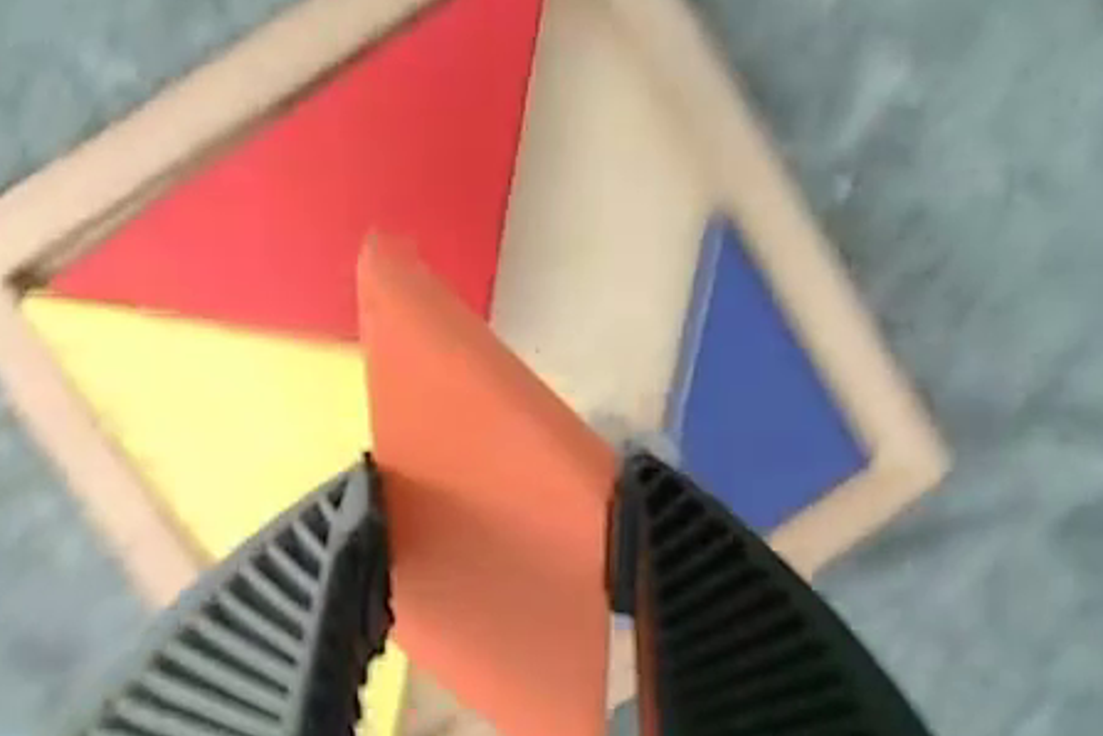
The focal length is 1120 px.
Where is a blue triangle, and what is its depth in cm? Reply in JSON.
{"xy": [743, 391], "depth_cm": 16.4}
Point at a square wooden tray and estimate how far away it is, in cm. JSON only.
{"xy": [600, 230], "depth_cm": 15.7}
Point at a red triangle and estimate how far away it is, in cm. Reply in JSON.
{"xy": [341, 181], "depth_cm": 15.3}
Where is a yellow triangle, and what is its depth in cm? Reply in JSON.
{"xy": [201, 430], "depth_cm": 15.9}
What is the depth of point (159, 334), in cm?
15.6
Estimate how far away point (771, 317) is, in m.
0.162
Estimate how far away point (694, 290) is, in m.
0.162
